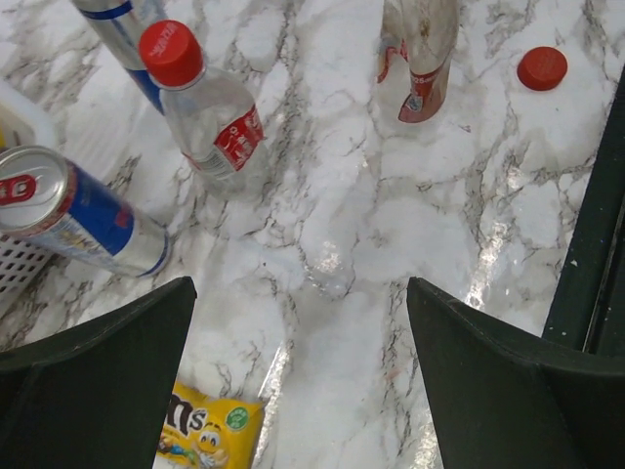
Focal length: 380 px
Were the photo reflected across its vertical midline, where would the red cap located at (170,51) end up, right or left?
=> right
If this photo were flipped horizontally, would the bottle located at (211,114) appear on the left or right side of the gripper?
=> right
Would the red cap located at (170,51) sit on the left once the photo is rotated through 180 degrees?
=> no
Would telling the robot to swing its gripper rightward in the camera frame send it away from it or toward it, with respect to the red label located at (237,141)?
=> away from it
